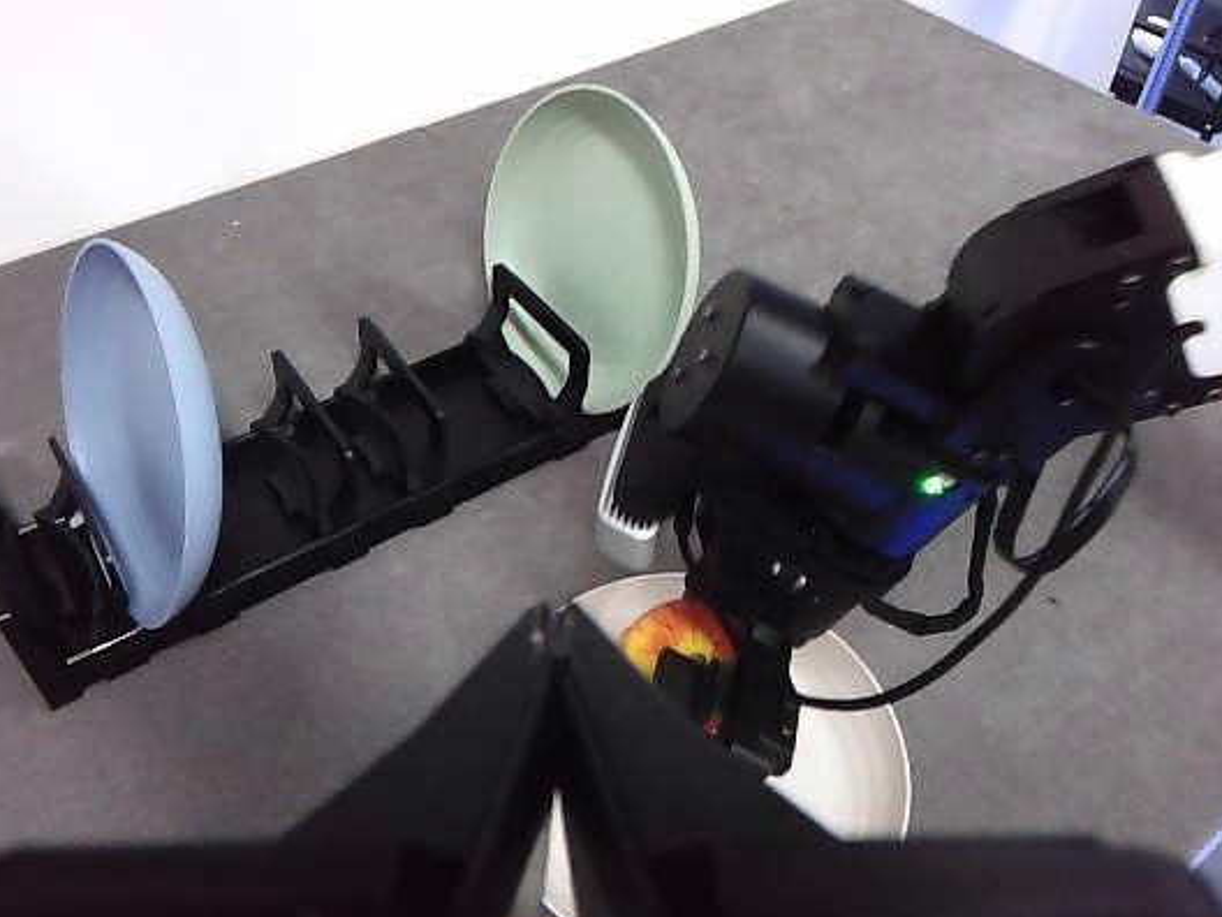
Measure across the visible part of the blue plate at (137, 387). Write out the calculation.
Actual span ≈ 18.3 cm
Edges: (111, 242), (173, 614)
Apparent span = √((173 - 111)² + (614 - 242)²) = 377 px
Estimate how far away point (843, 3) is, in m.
1.10
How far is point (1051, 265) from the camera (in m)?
0.28
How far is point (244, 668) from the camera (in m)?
0.56
